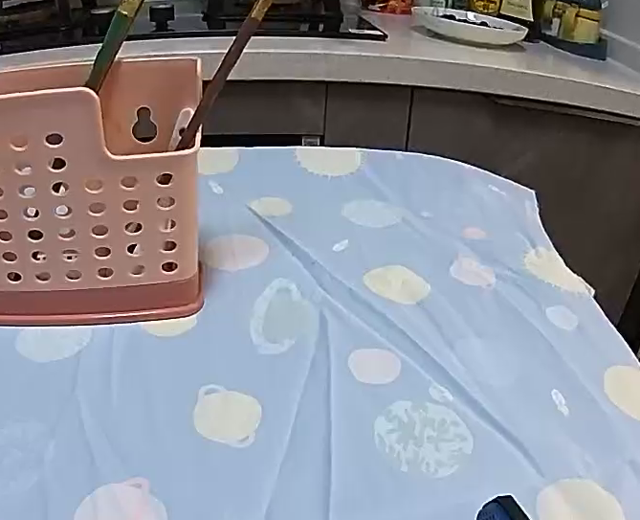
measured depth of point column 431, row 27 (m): 0.917
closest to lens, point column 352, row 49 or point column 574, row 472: point column 574, row 472
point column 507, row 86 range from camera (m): 0.796
